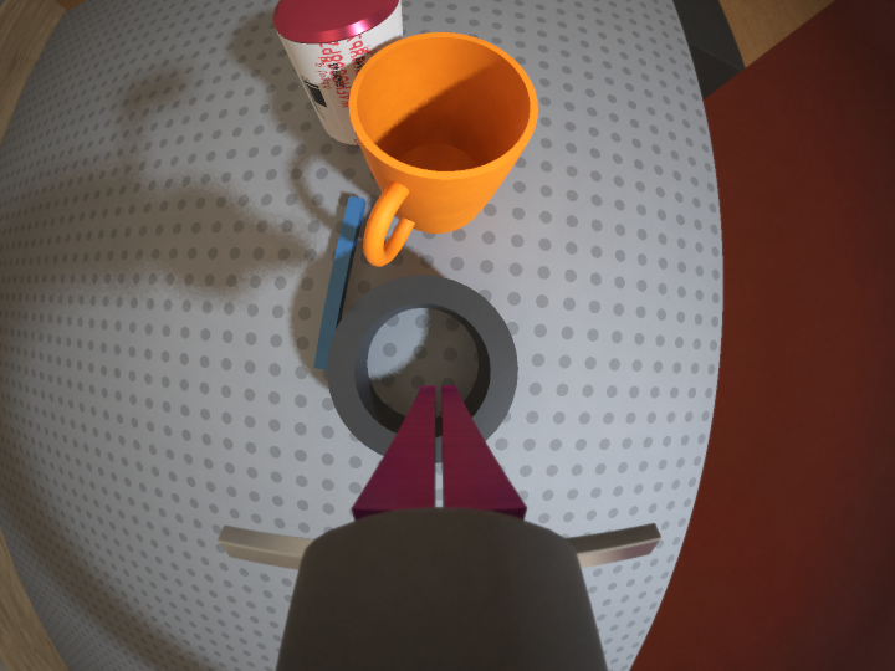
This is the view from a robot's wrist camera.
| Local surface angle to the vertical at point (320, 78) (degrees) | 0 |
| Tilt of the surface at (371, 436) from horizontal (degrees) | 0 |
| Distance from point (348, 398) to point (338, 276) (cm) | 8.3 |
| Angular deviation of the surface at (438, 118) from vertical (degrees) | 4 |
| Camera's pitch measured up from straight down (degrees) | 4 |
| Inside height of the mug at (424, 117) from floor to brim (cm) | 10.8 |
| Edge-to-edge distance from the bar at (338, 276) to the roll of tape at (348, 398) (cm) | 0.7 |
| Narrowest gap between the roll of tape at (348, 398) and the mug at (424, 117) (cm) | 0.9 |
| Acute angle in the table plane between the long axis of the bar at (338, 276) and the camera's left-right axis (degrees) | 79 |
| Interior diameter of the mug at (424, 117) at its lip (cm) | 7.6 |
